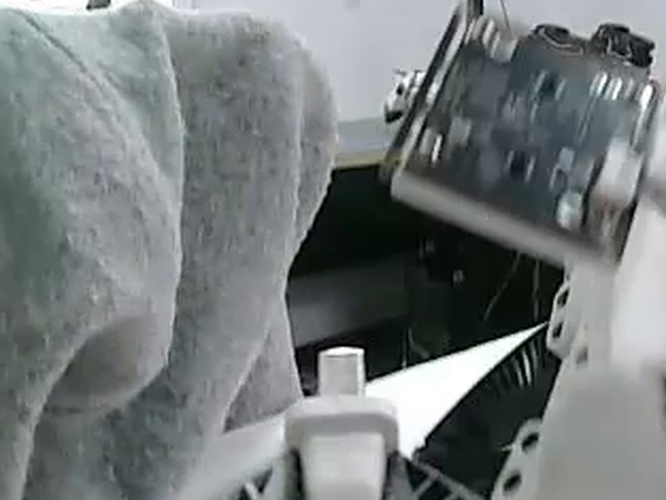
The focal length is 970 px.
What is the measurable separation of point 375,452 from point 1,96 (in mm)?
300

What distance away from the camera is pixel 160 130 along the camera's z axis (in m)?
0.432

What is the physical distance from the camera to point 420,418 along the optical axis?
52.4cm

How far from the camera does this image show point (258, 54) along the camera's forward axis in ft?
1.536

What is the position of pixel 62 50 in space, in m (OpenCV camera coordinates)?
(-0.112, -0.083, 0.407)

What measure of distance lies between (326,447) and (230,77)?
14.06 inches

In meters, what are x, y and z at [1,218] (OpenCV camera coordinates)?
(-0.124, -0.012, 0.365)

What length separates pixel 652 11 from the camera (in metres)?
2.977

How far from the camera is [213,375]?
0.476 metres

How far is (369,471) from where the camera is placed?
4.83 inches

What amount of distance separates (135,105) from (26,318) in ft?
0.371

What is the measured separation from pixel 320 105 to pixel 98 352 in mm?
189

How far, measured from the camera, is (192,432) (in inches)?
18.29

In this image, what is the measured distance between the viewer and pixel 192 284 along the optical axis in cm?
46.4

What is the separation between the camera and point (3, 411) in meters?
0.356

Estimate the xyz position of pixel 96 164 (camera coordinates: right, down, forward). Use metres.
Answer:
(-0.094, -0.034, 0.386)
